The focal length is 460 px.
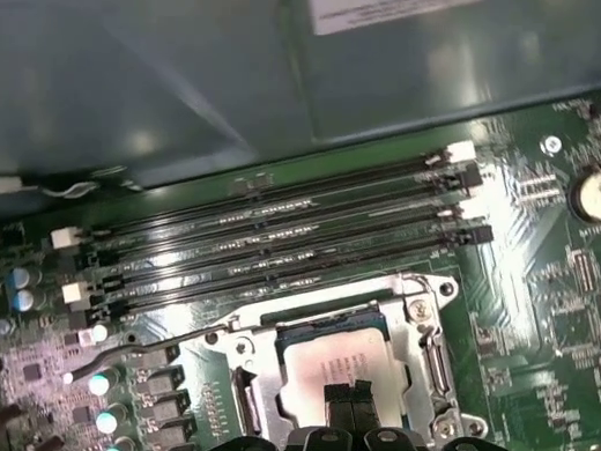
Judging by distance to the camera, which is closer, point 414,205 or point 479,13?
point 479,13

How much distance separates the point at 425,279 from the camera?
17.4 centimetres

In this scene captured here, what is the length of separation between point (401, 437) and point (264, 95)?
0.293 feet

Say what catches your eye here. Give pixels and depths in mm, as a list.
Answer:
- cpu (329, 364): 172 mm
- metal-framed socket (416, 312): 172 mm

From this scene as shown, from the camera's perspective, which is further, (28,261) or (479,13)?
(28,261)

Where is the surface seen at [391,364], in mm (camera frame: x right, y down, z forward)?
(34, 53, 172)

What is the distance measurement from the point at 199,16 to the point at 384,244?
4.93 inches

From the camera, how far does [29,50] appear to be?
71 mm

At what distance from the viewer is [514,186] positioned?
176 millimetres

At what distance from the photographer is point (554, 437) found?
173mm

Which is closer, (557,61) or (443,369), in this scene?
(557,61)

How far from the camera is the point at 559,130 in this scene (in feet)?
0.573

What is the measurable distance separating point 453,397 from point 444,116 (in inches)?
4.18

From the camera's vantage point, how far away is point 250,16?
0.070 m

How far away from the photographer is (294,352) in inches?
6.79

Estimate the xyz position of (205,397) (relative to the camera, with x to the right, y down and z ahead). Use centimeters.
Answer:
(-3.8, 6.8, 18.3)

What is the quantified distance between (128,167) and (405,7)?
0.392 feet

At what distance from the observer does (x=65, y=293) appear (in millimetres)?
169
